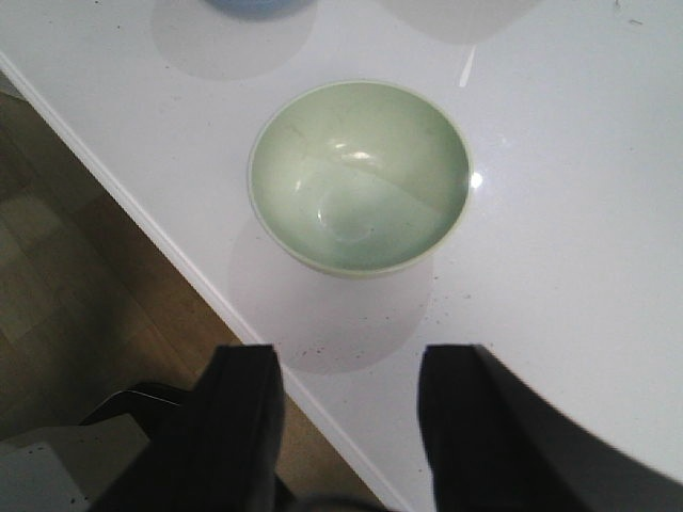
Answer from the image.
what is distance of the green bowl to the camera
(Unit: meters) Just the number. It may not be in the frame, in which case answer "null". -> 0.348
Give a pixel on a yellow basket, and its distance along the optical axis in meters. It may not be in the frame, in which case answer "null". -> null
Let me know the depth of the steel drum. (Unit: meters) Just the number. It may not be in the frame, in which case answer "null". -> null
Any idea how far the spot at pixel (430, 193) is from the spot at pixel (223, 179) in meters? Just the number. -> 0.147
